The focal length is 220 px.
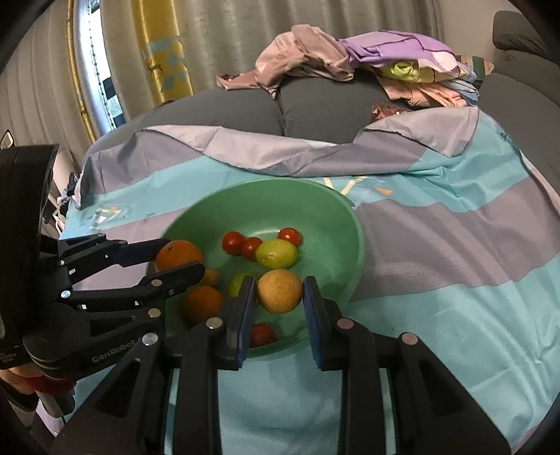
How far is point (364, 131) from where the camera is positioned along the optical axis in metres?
0.411

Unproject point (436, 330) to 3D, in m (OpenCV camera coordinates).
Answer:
(0.159, 0.104, 0.159)

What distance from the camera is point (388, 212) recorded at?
290 mm

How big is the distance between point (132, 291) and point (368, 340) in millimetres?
119

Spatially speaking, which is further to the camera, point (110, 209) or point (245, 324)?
point (110, 209)

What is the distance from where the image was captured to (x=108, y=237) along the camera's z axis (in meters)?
0.332

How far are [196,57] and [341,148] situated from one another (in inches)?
33.43

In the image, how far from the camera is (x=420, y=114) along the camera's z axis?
33.2 centimetres

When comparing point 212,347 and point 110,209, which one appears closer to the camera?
point 212,347

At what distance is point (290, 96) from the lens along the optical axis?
45.6 cm

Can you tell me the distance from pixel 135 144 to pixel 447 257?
29.30 inches

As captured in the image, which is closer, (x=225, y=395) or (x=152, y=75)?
(x=225, y=395)

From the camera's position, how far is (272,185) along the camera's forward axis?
25.5cm

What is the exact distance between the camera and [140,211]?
412 millimetres

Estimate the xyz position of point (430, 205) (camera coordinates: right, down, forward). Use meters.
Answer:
(0.248, -0.038, 0.294)

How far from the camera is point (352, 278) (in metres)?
0.137

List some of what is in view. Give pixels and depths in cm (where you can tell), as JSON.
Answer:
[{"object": "tan fruit", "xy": [279, 291], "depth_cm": 10.7}, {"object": "window", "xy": [95, 70]}]

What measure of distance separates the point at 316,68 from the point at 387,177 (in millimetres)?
323
